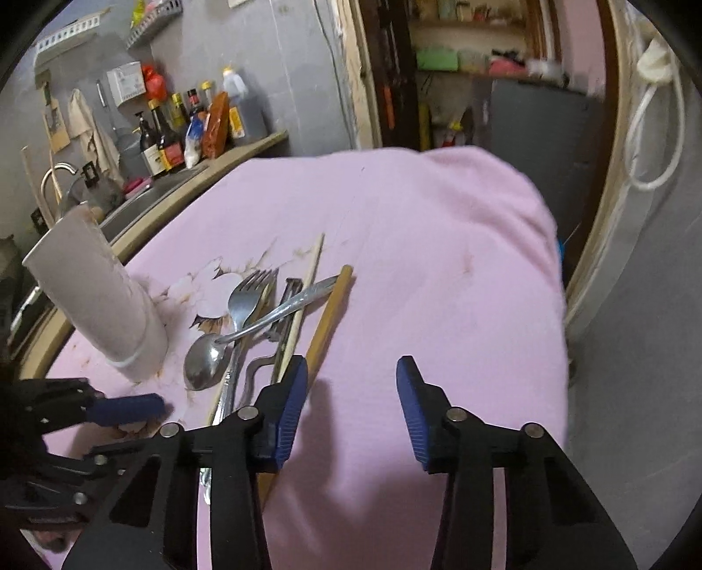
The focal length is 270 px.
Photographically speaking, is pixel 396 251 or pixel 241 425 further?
pixel 396 251

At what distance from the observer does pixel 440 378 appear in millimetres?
130

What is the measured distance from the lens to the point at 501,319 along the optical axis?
0.144 meters

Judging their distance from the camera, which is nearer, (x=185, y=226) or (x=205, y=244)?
(x=205, y=244)

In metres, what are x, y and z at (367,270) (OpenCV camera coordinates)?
(0.014, -0.016, 0.195)

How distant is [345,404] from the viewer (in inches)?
5.14

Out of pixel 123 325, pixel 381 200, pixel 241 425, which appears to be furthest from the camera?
pixel 381 200

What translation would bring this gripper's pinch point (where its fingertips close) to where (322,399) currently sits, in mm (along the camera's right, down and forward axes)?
(-15, 20, 5)

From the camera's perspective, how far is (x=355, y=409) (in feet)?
0.418

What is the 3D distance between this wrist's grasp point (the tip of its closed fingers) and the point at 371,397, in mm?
20

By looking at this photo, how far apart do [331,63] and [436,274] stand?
0.637 m

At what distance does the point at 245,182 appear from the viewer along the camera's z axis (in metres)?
0.366

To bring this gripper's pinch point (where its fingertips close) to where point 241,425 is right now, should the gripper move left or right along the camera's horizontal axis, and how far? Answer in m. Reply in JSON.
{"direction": "left", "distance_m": 0.034}

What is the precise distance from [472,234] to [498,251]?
26mm

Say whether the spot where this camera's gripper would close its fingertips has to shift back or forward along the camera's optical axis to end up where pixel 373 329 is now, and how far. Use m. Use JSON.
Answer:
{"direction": "forward", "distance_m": 0.031}

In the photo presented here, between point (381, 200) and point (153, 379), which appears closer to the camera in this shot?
point (153, 379)

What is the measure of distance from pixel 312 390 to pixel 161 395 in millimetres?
114

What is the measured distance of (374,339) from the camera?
155 millimetres

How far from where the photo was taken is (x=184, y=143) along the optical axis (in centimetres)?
62.7

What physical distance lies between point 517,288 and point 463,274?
0.039 meters

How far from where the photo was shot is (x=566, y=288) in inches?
28.21

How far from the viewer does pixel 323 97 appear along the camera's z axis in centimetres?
56.2

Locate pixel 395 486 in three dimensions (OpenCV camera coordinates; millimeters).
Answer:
(21, 87, 97)

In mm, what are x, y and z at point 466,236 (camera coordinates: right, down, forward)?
(92, -44, 195)

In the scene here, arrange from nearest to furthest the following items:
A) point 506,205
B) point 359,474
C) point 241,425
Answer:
point 241,425 → point 359,474 → point 506,205

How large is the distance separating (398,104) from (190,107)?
0.873m

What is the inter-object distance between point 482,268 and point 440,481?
5.44 inches
